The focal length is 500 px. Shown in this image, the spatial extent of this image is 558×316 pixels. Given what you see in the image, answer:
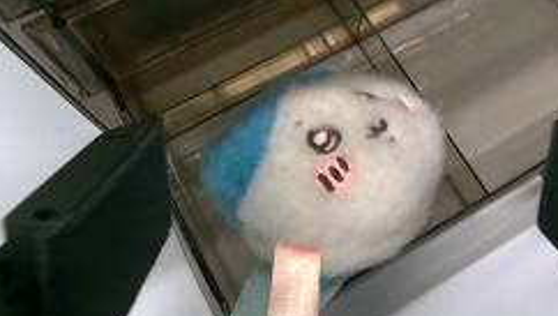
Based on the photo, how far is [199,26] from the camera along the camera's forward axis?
12.4cm

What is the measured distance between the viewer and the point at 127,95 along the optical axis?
164 millimetres

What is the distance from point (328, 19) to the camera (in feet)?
0.547

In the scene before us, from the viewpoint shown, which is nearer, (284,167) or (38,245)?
(38,245)

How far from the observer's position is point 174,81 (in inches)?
6.46

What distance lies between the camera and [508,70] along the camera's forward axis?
0.520 feet

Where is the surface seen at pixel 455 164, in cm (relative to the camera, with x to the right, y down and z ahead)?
(5.5, 0.2, 15.1)

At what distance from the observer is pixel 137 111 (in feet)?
0.531

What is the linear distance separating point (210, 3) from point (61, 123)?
7.7 cm

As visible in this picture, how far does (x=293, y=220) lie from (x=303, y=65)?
7.0cm

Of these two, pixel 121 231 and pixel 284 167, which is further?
pixel 284 167

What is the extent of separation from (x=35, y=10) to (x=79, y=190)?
0.136ft

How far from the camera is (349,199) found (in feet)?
0.350

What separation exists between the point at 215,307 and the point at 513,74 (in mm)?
118

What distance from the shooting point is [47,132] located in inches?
6.54

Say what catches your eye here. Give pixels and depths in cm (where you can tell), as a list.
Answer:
- small round plush toy (342,174): 10.9 cm
- smoky clear compartment box (526,42)

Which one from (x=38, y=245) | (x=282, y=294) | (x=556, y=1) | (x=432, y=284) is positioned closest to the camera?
(x=38, y=245)

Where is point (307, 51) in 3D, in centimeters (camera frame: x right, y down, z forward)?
(1.0, -3.5, 16.4)
